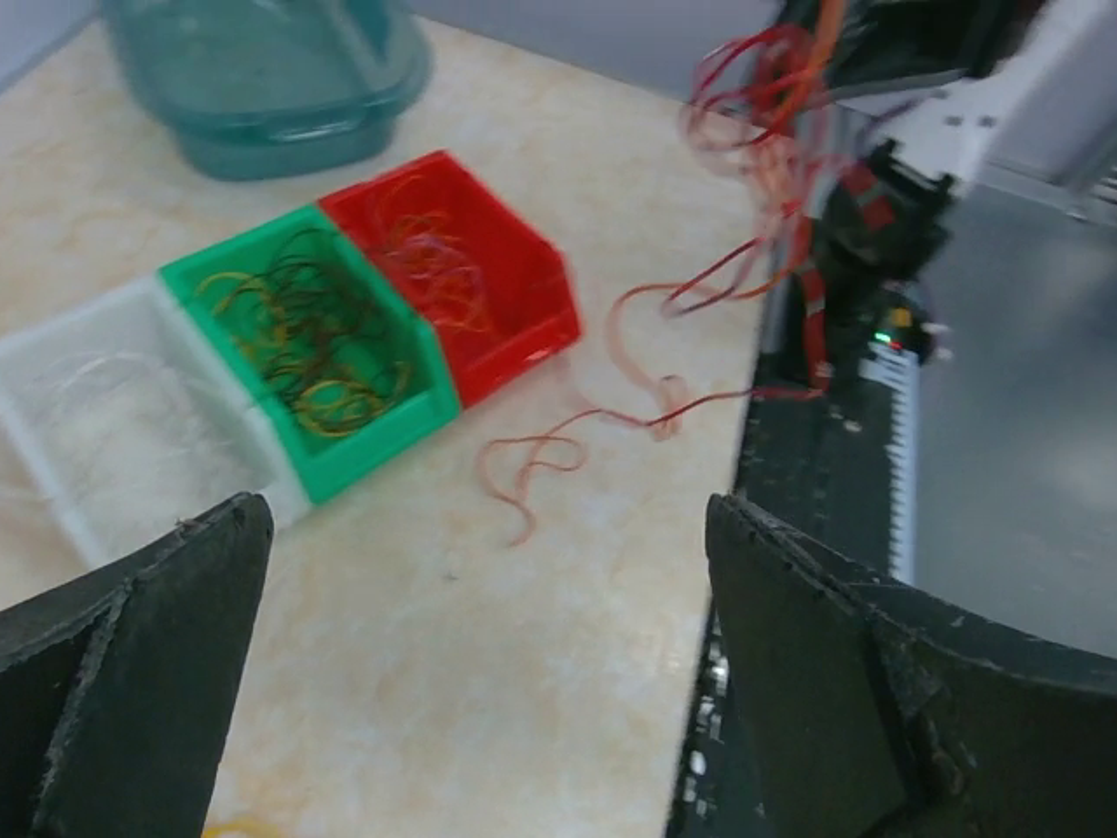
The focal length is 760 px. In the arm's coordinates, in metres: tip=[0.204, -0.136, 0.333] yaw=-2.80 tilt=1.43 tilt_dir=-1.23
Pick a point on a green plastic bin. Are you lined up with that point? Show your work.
Green plastic bin: pixel (335, 461)
Where the gripper would land, going straight down: (452, 760)
Gap right in the image ≈ -0.079 m
Gap up in the image ≈ 0.165 m
Image right, in the arm's axes = (cos(yaw), sin(yaw)) = (cos(-2.80), sin(-2.80)) = (-0.942, -0.335)
Image up, in the arm's axes = (-sin(yaw), cos(yaw)) = (0.335, -0.942)
Move = gap right × image right + gap up × image up = -0.079 × (-0.942, -0.335) + 0.165 × (0.335, -0.942) = (0.130, -0.129) m
New position = tip + move = (0.204, -0.136) + (0.130, -0.129) = (0.334, -0.265) m
Distance to move = √(0.130² + (-0.129)²) = 0.183 m
Lined up (within 0.02 m)? 0.183 ≥ 0.02, so no
